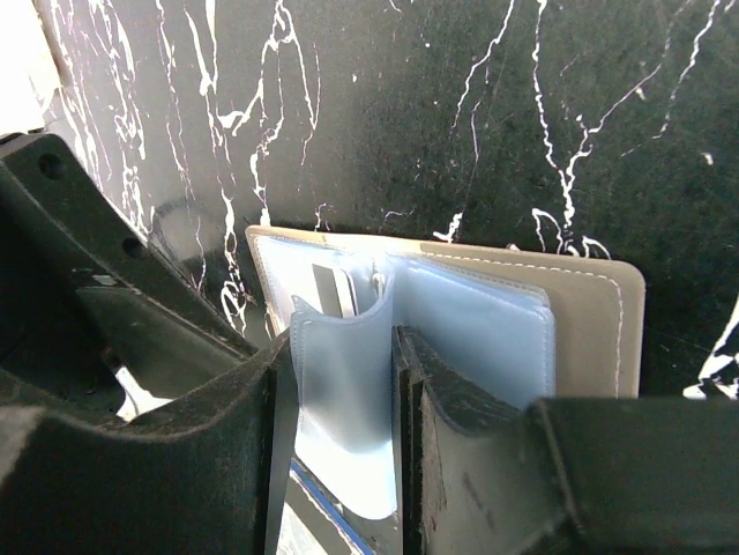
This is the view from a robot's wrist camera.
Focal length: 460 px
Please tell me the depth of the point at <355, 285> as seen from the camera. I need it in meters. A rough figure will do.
0.15 m from the camera.
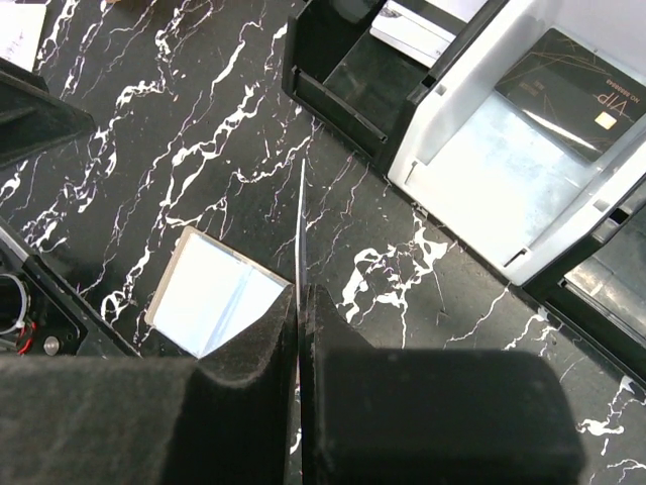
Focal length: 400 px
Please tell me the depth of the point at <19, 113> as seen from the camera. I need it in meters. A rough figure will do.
0.22 m from the camera.
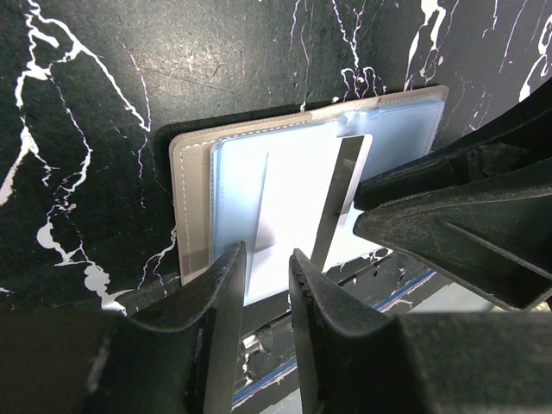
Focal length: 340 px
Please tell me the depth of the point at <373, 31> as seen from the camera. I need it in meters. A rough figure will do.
0.14 m from the camera.
